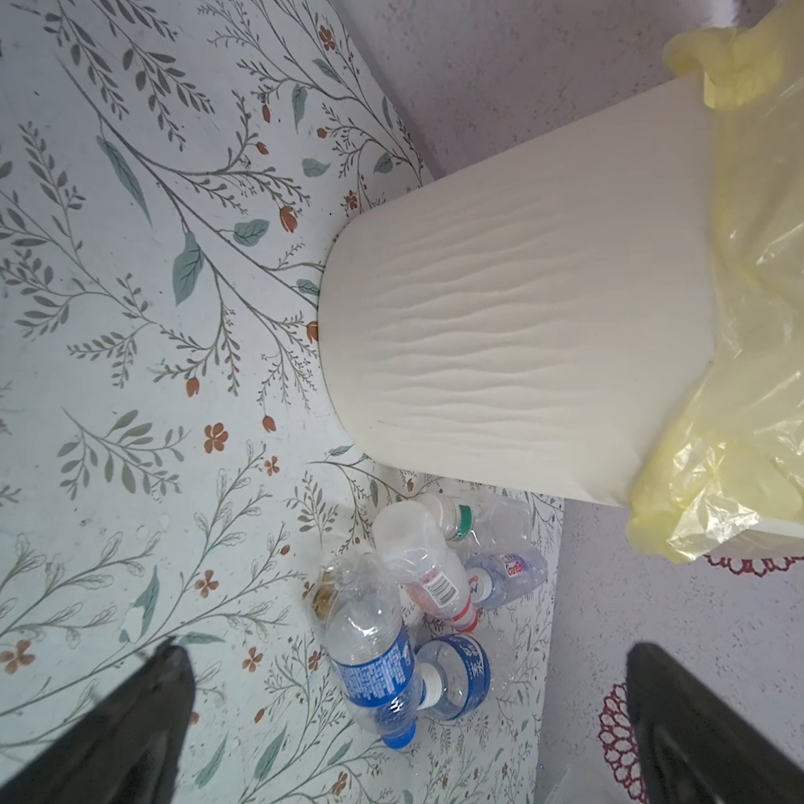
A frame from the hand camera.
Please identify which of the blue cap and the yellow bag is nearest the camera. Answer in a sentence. In the comparison between the blue cap and the yellow bag, the closer to the camera is the yellow bag.
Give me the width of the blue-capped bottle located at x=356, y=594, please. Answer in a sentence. The blue-capped bottle located at x=356, y=594 measures 0.053 m across.
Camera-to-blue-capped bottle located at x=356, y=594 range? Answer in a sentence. From where the picture was taken, the blue-capped bottle located at x=356, y=594 is about 0.313 m away.
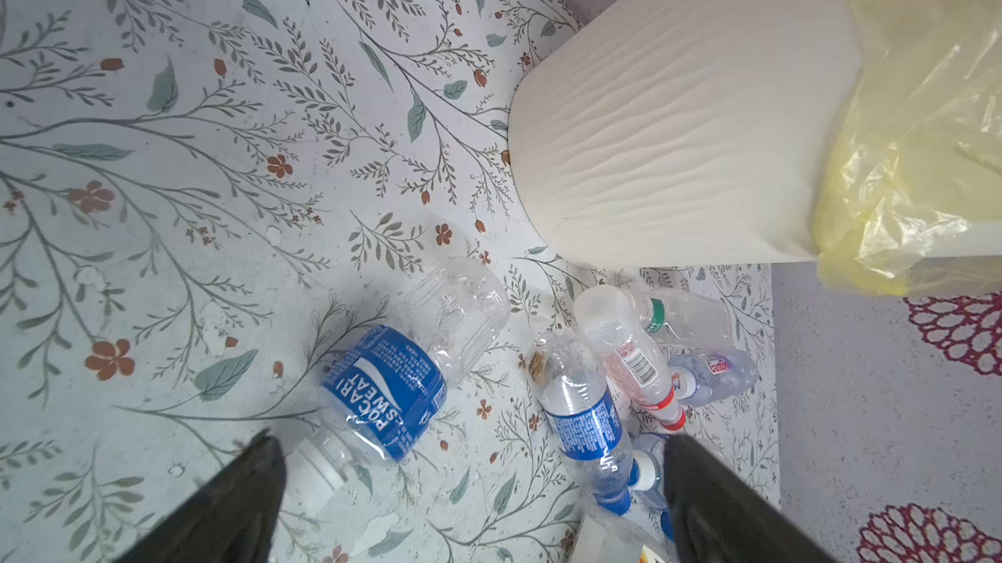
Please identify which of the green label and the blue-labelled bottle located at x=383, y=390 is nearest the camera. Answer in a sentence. In the comparison between the green label and the blue-labelled bottle located at x=383, y=390, the closer to the camera is the blue-labelled bottle.
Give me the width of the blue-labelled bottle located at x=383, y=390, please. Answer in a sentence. The blue-labelled bottle located at x=383, y=390 measures 0.060 m across.
